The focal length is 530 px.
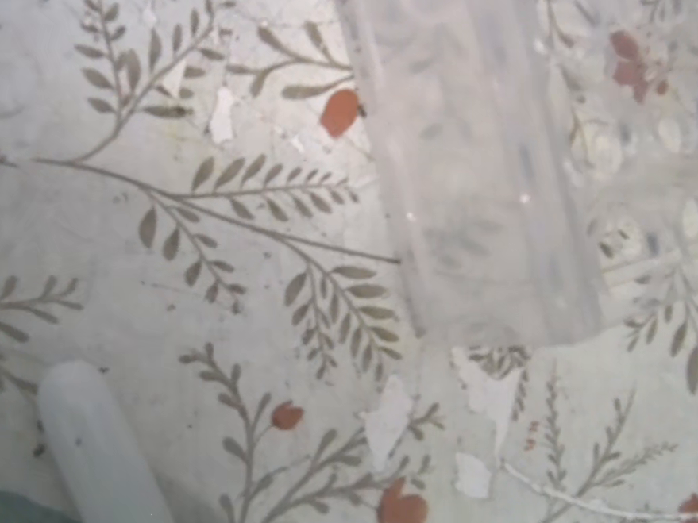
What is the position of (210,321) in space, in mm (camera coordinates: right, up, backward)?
(-27, -11, -101)

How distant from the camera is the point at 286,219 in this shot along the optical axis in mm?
112

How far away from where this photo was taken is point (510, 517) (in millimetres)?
129

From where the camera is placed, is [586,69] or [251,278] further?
[586,69]

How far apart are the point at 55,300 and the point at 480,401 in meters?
0.093

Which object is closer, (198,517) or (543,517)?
(198,517)

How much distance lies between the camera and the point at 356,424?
113 millimetres

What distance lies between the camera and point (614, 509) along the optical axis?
0.144 m

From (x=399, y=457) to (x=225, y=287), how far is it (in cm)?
5.0

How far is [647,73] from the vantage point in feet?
0.536

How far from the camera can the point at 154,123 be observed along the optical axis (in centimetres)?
10.0

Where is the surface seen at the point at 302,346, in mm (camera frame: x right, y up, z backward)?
(-10, -16, -110)

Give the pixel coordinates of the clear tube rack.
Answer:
(499, 134)

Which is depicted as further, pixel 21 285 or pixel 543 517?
pixel 543 517

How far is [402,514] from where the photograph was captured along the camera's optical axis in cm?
11.6

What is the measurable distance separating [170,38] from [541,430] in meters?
0.114

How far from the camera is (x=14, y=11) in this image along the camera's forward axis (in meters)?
0.090

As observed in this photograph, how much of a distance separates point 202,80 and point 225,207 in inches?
0.94
